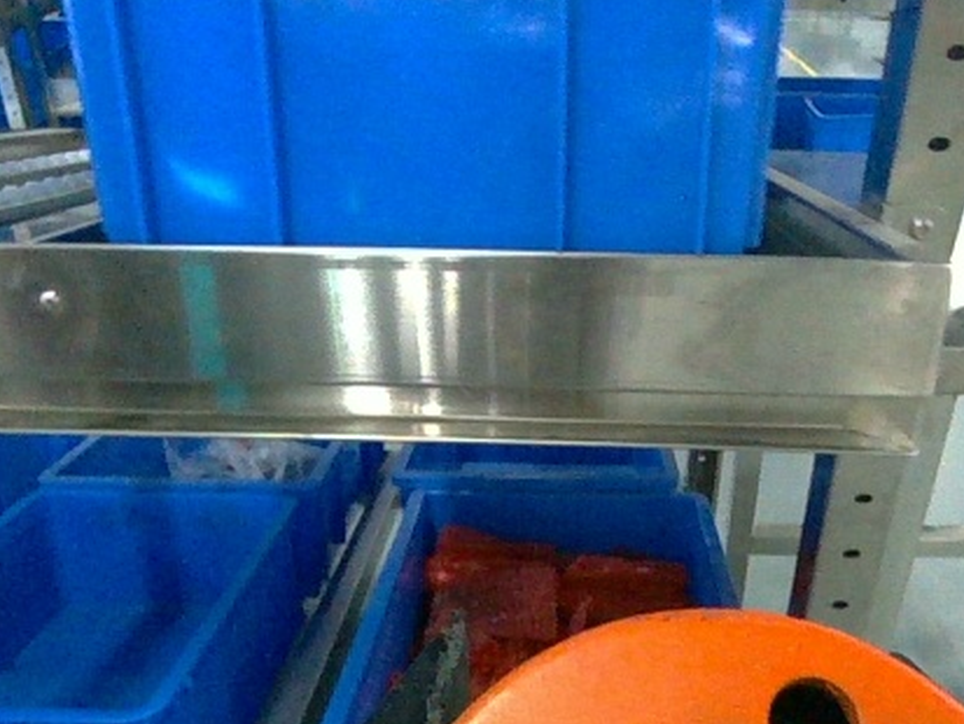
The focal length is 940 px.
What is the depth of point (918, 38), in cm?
51.3
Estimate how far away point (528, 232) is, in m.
0.445
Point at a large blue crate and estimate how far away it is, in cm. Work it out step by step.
Pixel: (517, 59)
Edge pixels: (75, 55), (773, 65)
Apparent span = √((773 - 75)² + (65 - 55)²) = 698 px
True span ≈ 31.2 cm
Distance from the camera = focal length × true span / apparent span = 940 × 31.2 / 698 = 42.0 cm
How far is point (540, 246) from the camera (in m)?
0.447
